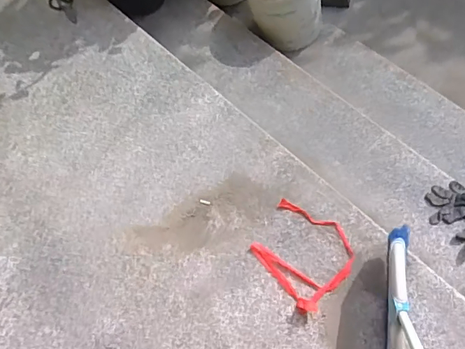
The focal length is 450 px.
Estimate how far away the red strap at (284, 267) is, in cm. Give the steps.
Edges: (277, 206), (350, 272)
Actual size ≈ 28.5 cm
Apparent size = sqrt((350 - 277)^2 + (272 - 206)^2) = 98 px
Distance from the camera = focal length * actual size / apparent size = 450 * 28.5 / 98 = 130.9 cm
